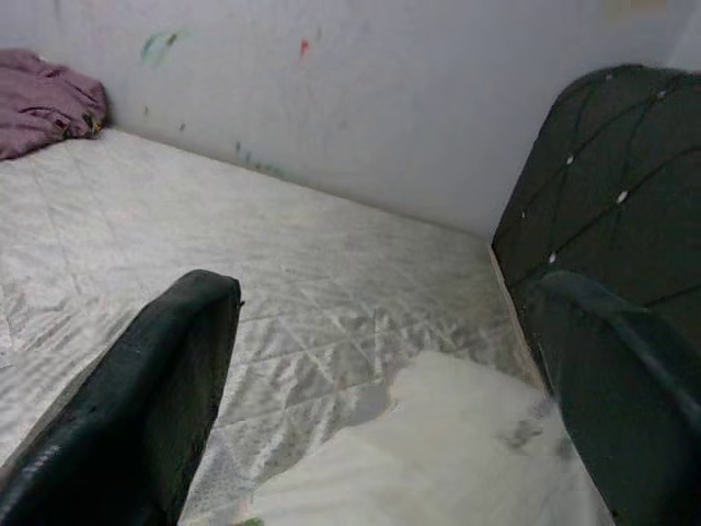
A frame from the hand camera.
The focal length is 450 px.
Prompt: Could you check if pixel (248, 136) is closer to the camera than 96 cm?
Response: No.

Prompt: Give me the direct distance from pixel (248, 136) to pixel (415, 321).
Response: Around 791 mm.

